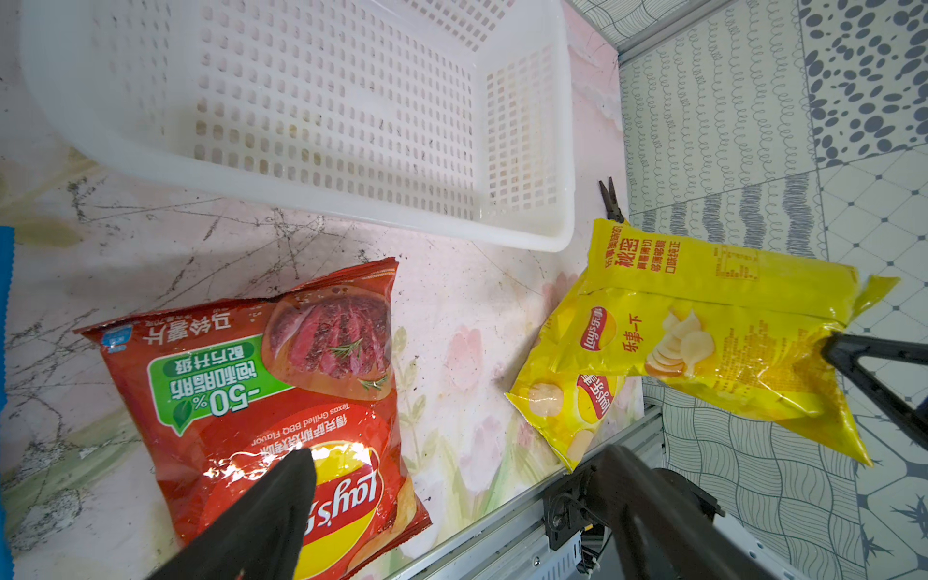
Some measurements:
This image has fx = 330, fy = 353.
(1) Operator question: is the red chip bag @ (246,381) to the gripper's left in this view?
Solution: yes
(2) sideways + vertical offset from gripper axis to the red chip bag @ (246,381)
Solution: left 117 millimetres, down 38 millimetres
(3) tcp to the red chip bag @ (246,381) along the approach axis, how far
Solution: 75 millimetres
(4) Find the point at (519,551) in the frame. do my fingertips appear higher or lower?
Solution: higher
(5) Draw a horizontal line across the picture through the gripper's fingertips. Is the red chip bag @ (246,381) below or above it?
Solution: above
